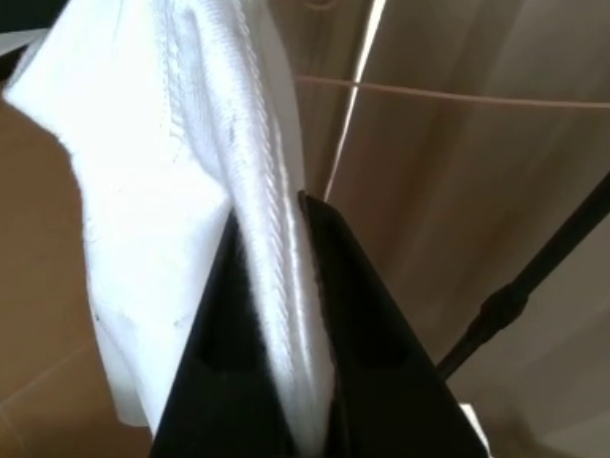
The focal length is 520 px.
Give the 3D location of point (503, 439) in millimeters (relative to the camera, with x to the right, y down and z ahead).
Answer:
(482, 518, 1295)

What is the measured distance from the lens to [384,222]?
3.688ft

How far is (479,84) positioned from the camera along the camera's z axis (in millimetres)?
777

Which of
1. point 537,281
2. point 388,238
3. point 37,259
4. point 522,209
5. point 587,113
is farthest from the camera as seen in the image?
point 37,259

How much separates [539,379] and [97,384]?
39.85 inches

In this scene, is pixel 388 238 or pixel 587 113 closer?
pixel 587 113

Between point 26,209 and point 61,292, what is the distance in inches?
13.13

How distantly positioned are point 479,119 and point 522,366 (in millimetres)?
550

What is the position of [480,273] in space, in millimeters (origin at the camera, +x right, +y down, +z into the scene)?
(333, 86, 1013)

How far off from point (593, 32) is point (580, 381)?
25.47 inches

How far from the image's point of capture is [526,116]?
757mm

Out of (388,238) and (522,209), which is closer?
(522,209)

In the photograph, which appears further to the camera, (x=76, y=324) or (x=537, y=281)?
(x=76, y=324)

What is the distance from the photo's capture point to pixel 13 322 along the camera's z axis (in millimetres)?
1284

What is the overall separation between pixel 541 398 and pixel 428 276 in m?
0.336

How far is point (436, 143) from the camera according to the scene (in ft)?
2.952

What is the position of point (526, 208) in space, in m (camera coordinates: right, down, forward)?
(0.349, -0.032, 0.847)

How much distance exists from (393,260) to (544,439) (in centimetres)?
51.2

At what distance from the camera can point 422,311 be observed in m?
1.208

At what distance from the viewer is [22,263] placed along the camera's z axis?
1391mm

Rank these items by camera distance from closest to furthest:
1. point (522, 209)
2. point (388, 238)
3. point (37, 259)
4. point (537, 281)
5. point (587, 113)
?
point (537, 281) → point (587, 113) → point (522, 209) → point (388, 238) → point (37, 259)

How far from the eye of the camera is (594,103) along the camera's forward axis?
67.7 centimetres

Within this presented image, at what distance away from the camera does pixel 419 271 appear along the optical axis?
3.736ft
